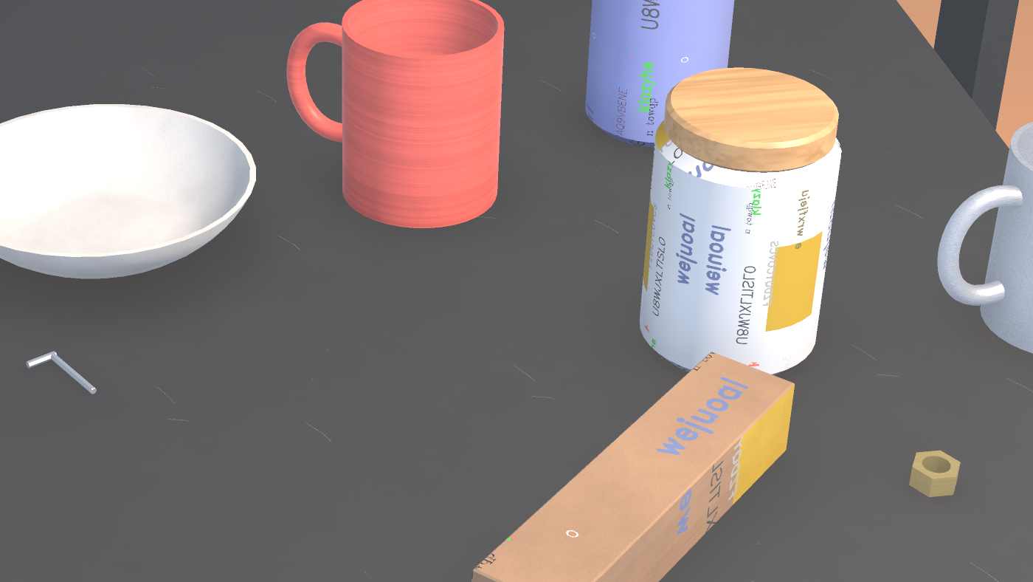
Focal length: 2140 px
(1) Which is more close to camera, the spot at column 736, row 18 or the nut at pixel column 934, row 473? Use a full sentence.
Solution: Between the spot at column 736, row 18 and the nut at pixel column 934, row 473, the one closer to the camera is the nut at pixel column 934, row 473.
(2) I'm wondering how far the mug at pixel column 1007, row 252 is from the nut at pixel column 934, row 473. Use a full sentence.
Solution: The 3D distance between the nut at pixel column 934, row 473 and the mug at pixel column 1007, row 252 comes to 14.5 centimeters.
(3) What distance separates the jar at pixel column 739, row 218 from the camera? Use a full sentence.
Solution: The jar at pixel column 739, row 218 has a depth from the camera of 94.1 centimeters.
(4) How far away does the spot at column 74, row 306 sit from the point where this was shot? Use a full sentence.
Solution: The spot at column 74, row 306 is at a depth of 102.4 centimeters.
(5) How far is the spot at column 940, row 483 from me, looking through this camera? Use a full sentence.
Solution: Looking through the camera, the spot at column 940, row 483 is about 92.0 centimeters away.
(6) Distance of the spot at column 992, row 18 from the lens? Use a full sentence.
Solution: The depth of the spot at column 992, row 18 is 236.6 centimeters.
